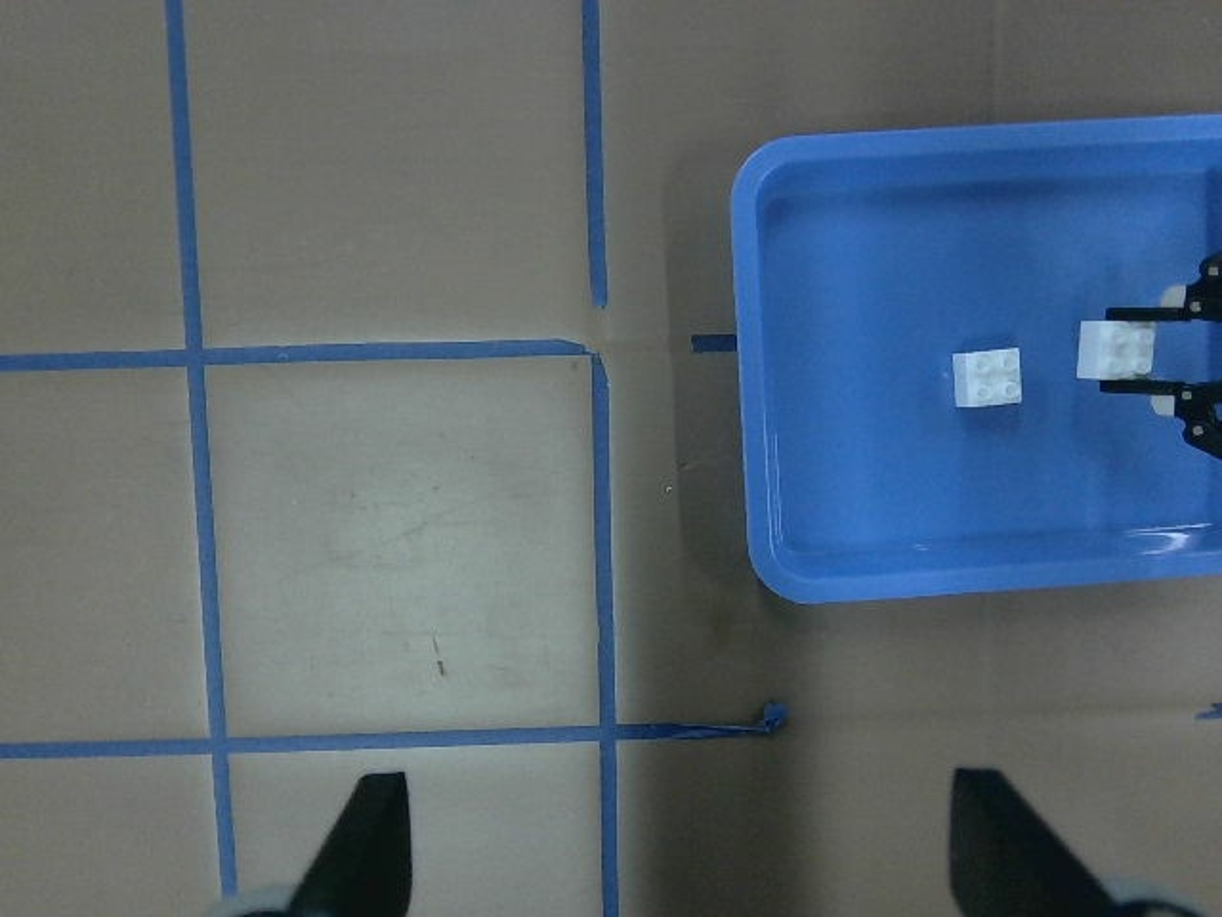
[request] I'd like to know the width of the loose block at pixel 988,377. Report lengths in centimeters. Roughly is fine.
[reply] Approximately 4 centimeters.
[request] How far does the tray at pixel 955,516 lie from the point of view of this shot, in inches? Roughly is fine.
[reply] Somewhere near 21 inches.
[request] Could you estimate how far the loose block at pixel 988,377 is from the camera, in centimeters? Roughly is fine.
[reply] That's 52 centimeters.
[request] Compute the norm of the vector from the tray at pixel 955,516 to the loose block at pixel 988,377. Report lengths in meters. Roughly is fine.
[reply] About 0.09 meters, straight-line.
